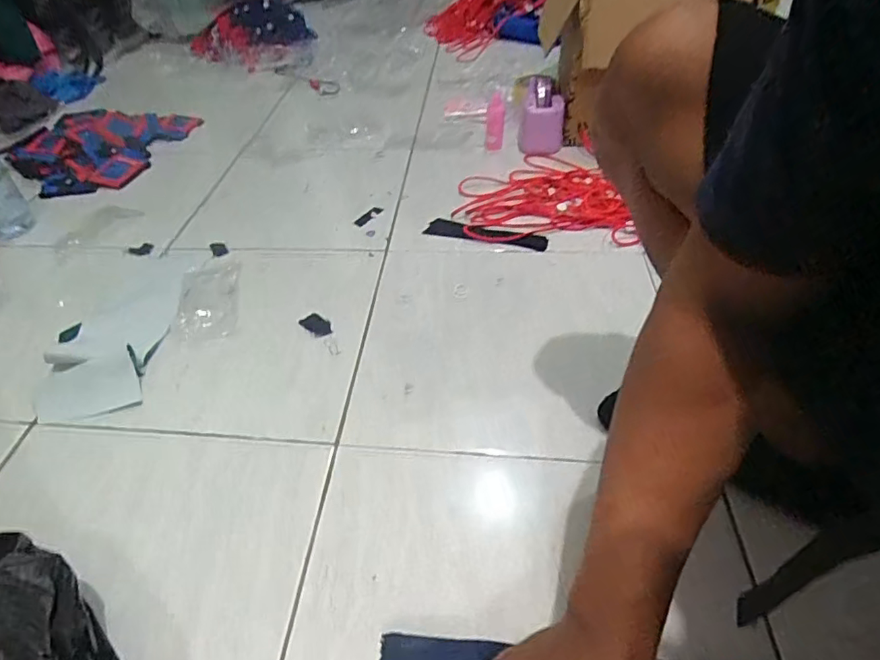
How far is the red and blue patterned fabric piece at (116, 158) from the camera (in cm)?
124.3
